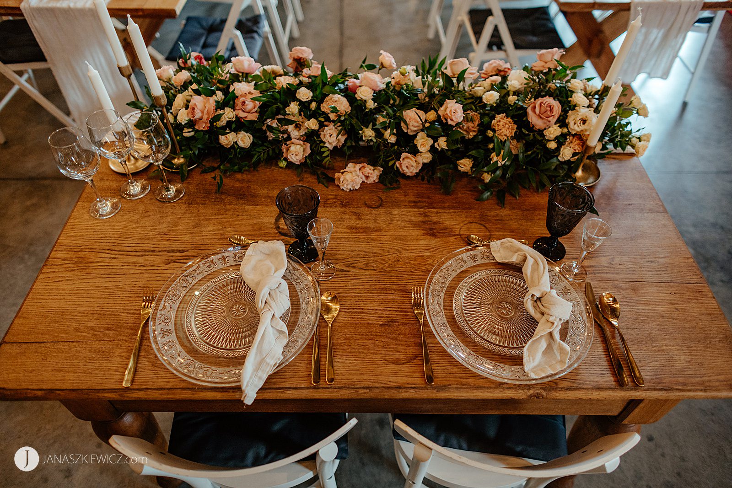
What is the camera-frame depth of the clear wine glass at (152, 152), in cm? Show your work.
Edges: (141, 111), (167, 202)
Real size across the line of sight ≈ 24.0 cm
Size in the image = √((167 − 141)² + (202 − 111)²) = 95 px
Focal length ≈ 460 px
Distance from the camera = focal length × real size / size in the image = 460 × 24.0 / 95 = 116.2 cm
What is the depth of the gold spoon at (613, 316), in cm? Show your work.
Edges: (600, 294), (644, 384)
Real size across the line of sight ≈ 21.3 cm
Size in the image = √((644 − 600)² + (384 − 294)²) = 100 px
Distance from the camera = focal length × real size / size in the image = 460 × 21.3 / 100 = 98.0 cm
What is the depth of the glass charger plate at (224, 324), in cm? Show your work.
Edges: (149, 316), (318, 315)
Real size across the line of sight ≈ 35.8 cm
Size in the image = √((318 − 149)² + (316 − 315)²) = 169 px
Distance from the camera = focal length × real size / size in the image = 460 × 35.8 / 169 = 97.4 cm
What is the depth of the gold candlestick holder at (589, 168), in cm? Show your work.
Edges: (594, 146), (581, 184)
Real size across the line of sight ≈ 10.9 cm
Size in the image = √((594 − 581)² + (184 − 146)²) = 40 px
Distance from the camera = focal length × real size / size in the image = 460 × 10.9 / 40 = 125.3 cm
